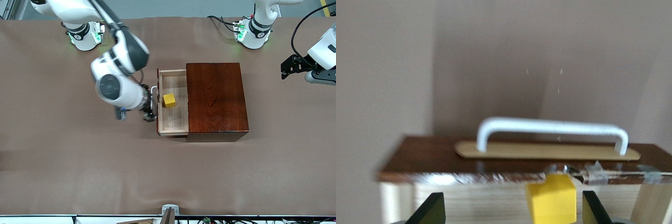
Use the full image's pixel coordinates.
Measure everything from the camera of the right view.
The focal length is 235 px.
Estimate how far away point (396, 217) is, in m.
0.224
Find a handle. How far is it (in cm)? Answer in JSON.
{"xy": [552, 127], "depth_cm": 23.2}
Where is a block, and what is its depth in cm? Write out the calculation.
Pixel: (552, 201)
Edge pixels: (528, 206), (576, 194)
Span in pixels = √((576 − 528)² + (206 − 194)²) = 49 px
True span ≈ 5.2 cm
Distance = focal length × true span ÷ span in pixels = 235 × 5.2 ÷ 49 = 24.9 cm
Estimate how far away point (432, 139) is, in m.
0.247
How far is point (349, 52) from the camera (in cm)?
29.9
